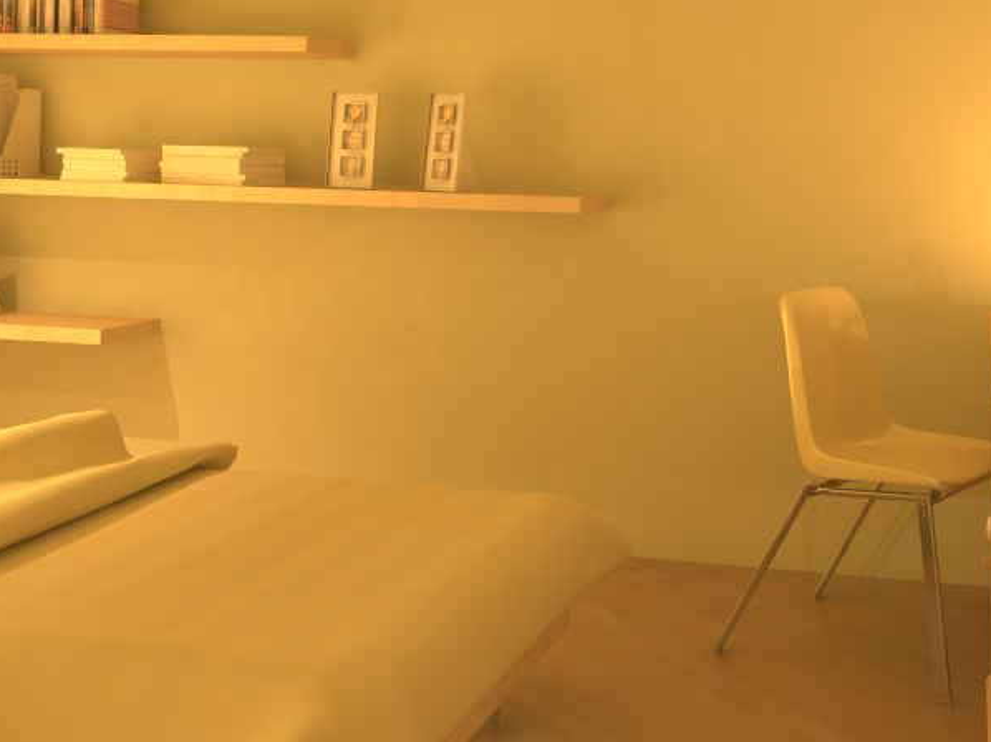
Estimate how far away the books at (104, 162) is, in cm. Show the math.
Opposite edges: (62, 162), (159, 162)
True size: about 27.4 cm
Size in the image = 159 - 62 = 97 px
Focal length: about 1470 px
Distance from the camera = focal length * true size / size in the image = 1470 * 27.4 / 97 = 415.2 cm
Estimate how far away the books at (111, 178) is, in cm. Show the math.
Opposite edges: (61, 178), (160, 179)
True size: about 27.9 cm
Size in the image = sqrt((160 - 61)^2 + (179 - 178)^2) = 99 px
Distance from the camera = focal length * true size / size in the image = 1470 * 27.9 / 99 = 414.3 cm
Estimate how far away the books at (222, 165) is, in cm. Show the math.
Opposite edges: (160, 165), (283, 164)
True size: about 33.9 cm
Size in the image = sqrt((283 - 160)^2 + (165 - 164)^2) = 123 px
Distance from the camera = focal length * true size / size in the image = 1470 * 33.9 / 123 = 405.1 cm
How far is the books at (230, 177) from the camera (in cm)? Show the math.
Opposite edges: (161, 180), (284, 178)
True size: about 34.2 cm
Size in the image = sqrt((284 - 161)^2 + (180 - 178)^2) = 123 px
Distance from the camera = focal length * true size / size in the image = 1470 * 34.2 / 123 = 408.7 cm
